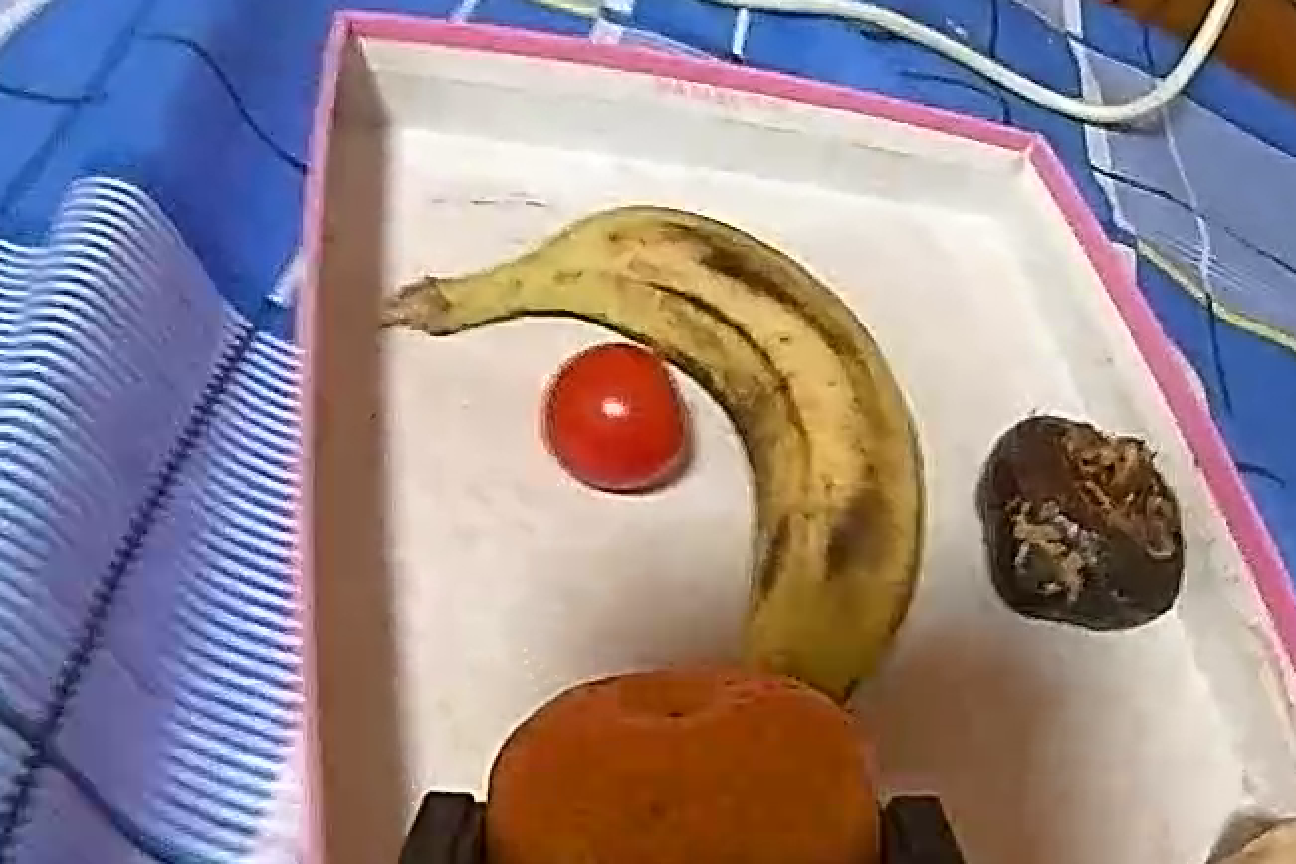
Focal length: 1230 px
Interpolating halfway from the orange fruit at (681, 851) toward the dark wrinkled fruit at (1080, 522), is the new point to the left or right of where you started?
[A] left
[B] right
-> B
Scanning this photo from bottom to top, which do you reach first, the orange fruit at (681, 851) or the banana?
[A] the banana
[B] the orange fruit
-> B
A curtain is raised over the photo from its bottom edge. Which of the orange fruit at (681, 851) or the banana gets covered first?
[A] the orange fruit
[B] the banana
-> A
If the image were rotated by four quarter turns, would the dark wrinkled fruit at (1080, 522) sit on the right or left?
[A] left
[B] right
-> B
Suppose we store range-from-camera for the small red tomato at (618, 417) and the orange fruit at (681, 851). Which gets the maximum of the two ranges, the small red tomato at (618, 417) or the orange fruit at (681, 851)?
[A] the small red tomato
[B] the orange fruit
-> A
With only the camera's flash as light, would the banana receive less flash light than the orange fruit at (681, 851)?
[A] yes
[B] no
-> A
